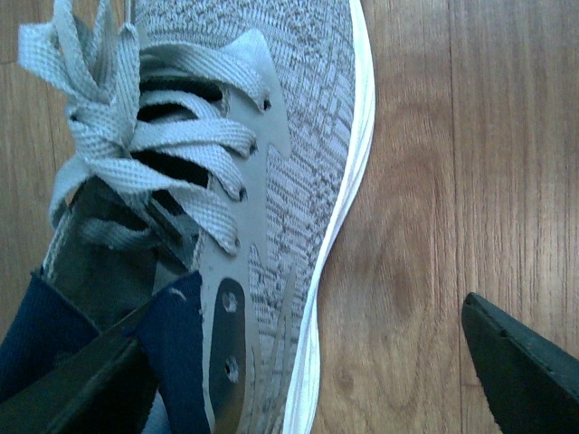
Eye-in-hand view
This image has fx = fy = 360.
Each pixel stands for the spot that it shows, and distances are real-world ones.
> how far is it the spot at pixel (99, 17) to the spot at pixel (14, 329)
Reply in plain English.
From the spot at pixel (99, 17) to the spot at pixel (14, 329) it is 66 mm.
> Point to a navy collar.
(172, 344)
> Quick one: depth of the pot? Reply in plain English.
I don't see a pot.
